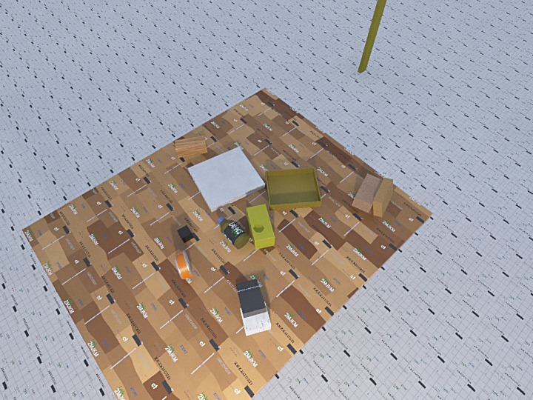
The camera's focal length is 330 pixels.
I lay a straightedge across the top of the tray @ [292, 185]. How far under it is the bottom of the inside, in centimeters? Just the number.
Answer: 3
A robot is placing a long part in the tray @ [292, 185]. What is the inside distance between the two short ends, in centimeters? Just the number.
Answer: 18
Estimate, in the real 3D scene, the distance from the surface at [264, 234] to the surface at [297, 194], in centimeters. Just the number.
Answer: 24
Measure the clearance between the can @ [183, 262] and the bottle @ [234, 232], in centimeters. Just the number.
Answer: 13
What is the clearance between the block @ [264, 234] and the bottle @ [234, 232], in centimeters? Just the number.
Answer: 1
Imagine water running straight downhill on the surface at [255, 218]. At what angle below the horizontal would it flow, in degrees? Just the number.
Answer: 0
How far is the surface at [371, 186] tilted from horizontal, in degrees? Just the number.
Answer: 0
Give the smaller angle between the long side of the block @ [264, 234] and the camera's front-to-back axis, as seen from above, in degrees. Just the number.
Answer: 15
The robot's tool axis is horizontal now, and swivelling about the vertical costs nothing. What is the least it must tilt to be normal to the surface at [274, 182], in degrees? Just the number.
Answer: 90
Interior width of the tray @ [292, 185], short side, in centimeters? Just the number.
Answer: 15
